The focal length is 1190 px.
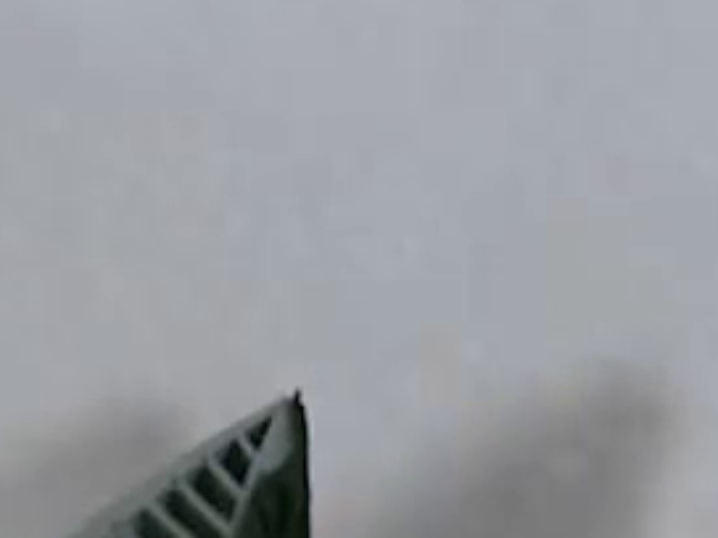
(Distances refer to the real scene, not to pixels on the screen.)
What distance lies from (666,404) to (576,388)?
0.011 metres

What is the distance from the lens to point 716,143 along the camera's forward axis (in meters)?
0.144

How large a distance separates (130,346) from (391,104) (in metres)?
0.043

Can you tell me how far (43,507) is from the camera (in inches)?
5.55

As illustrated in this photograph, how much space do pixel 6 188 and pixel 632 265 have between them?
75mm

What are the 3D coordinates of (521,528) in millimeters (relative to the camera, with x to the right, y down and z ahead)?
(19, 31, 144)

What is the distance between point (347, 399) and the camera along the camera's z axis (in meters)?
0.143

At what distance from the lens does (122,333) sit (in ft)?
0.466

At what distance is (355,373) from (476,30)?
0.144 ft

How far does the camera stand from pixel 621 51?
0.144m

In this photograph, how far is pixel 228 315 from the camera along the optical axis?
5.61 inches

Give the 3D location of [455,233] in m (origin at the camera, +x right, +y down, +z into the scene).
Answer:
(0.012, -0.004, 0.143)

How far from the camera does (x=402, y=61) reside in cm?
14.3

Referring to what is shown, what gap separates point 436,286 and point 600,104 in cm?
3.0

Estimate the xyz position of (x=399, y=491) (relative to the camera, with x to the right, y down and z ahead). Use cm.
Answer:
(0.5, 2.6, 14.3)

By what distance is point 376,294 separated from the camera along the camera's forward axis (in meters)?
0.143

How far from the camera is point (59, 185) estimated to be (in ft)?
0.466
